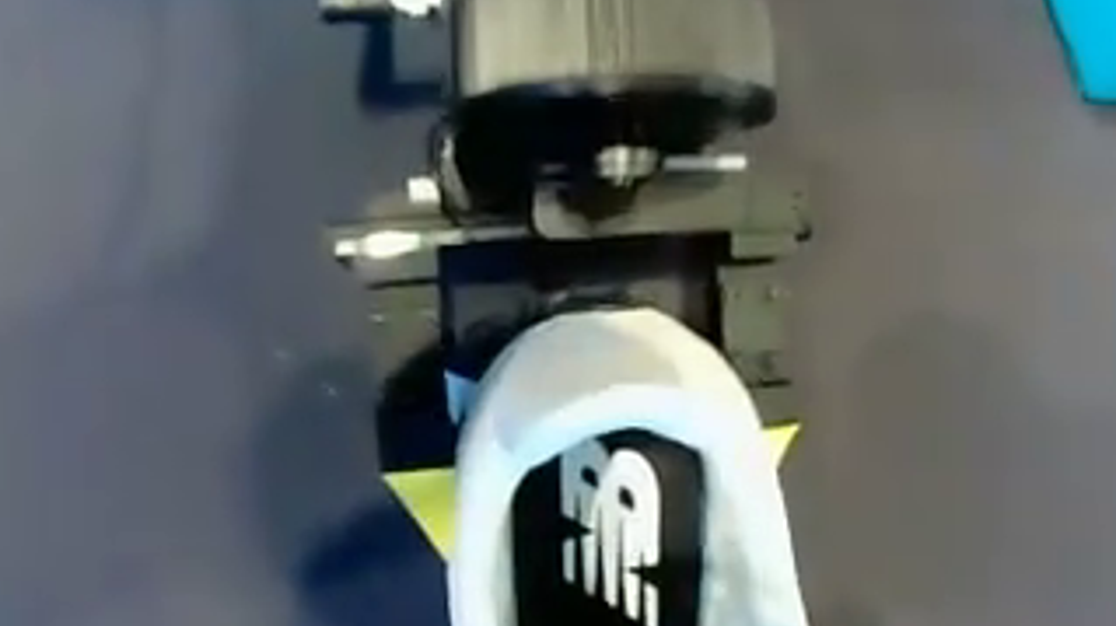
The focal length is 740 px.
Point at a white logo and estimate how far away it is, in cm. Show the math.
Location: (610, 491)
Edge pixels: (610, 456), (610, 606)
Apparent span = 606 - 456 = 150 px
Real span: about 4.6 cm
Distance = focal length * real span / apparent span = 740 * 4.6 / 150 = 22.7 cm
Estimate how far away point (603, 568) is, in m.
0.214
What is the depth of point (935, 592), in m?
0.270
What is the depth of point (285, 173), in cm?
23.7
